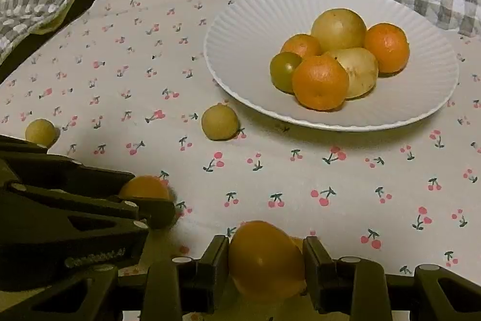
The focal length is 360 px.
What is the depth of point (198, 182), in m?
0.253
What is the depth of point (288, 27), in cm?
33.1
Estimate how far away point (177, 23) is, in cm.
39.3
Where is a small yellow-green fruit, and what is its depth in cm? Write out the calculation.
Position in the image: (218, 122)
Opposite edges: (211, 106), (228, 139)
Size in pixels = √((228 − 211)² + (139 − 106)²) = 37 px
Real size ≈ 2.8 cm
Distance = focal length × real size / size in pixels = 360 × 2.8 / 37 = 27.2 cm
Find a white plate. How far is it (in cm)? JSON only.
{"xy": [242, 41], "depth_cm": 30.5}
